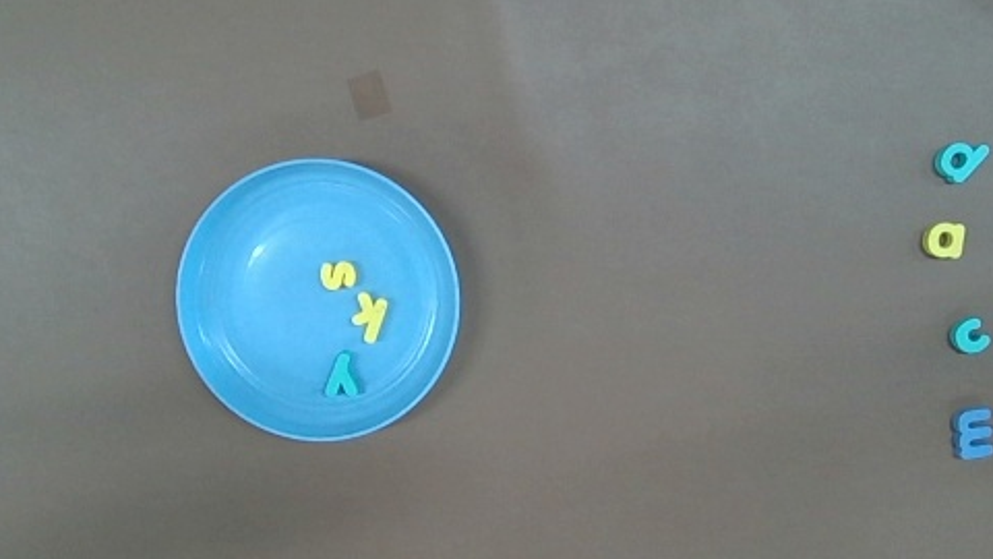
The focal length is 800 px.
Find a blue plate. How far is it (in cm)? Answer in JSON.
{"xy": [265, 330], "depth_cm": 57.9}
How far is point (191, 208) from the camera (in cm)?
57.6
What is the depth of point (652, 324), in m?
0.58
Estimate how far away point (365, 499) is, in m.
0.60
